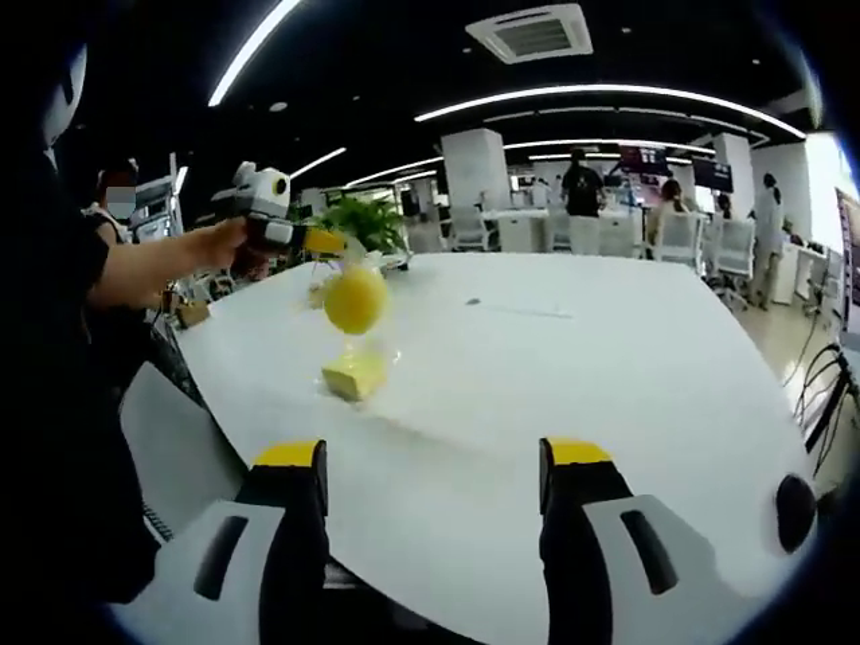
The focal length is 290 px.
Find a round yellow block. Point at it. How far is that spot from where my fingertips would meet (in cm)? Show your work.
Where the fingertips would meet: pixel (455, 433), depth ≈ 12.8 cm
Round yellow block: pixel (356, 296), depth ≈ 29.5 cm
Forward = object depth − fingertip depth = 29.5 − 12.8 = 16.7 cm
Right of the fingertips ≈ -9.1 cm
Down from the fingertips ≈ -7.8 cm
Distance = √(forward² + right² + down²) = √(16.7² + (-9.1)² + (-7.8)²) = 20.6 cm
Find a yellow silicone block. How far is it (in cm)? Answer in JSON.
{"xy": [354, 375], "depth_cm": 39.3}
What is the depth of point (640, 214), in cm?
248.0
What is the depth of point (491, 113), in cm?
424.1
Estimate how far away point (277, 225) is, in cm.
28.1
